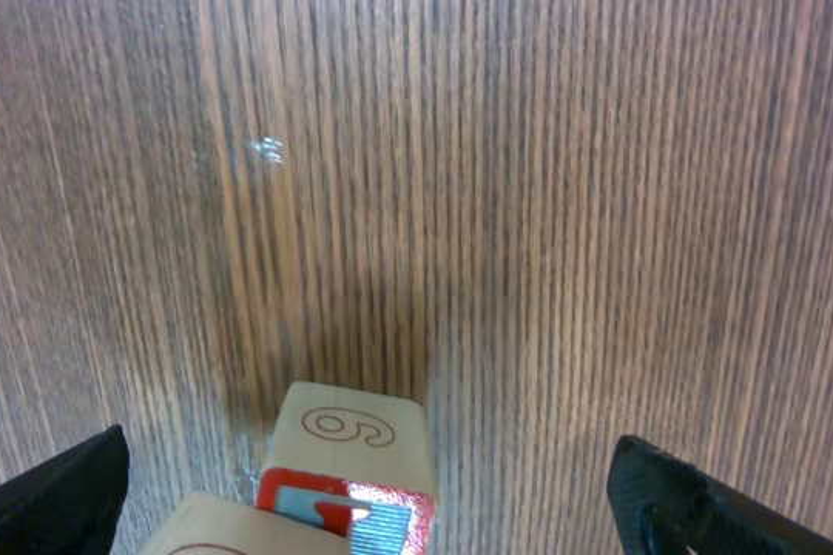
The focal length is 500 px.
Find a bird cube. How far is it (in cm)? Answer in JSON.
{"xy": [350, 483], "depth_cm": 7.9}
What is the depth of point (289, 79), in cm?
9.1
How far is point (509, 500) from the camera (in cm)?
11.7
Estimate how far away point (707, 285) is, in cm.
10.1
